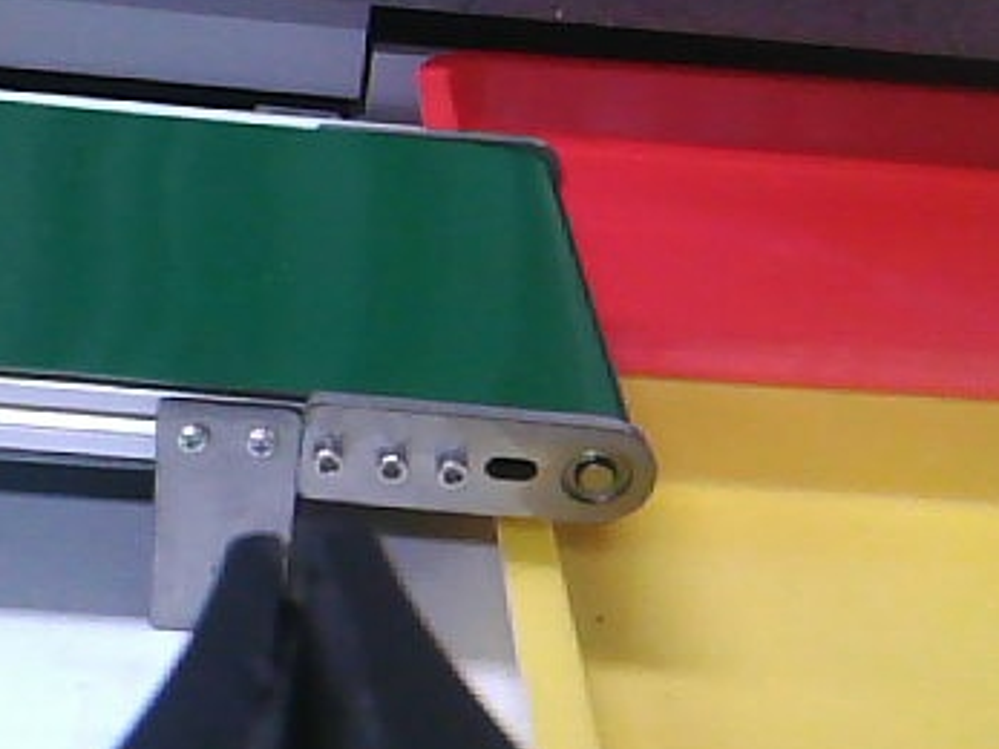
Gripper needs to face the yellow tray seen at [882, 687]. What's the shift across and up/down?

Right: 5.6 inches and down: 5.9 inches

